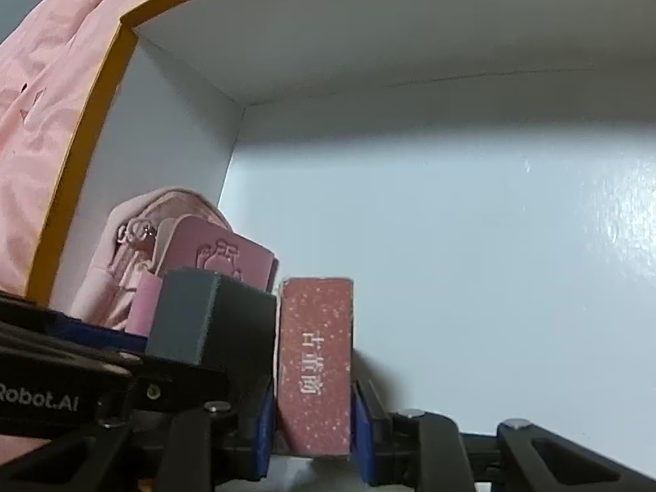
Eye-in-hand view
Question: The red book seen at x=316, y=364: how wide? Give it in centimetres. Round it.
Answer: 2 cm

Question: Okay, and how long is the red book seen at x=316, y=364?
[A] 5 cm
[B] 3 cm
Answer: A

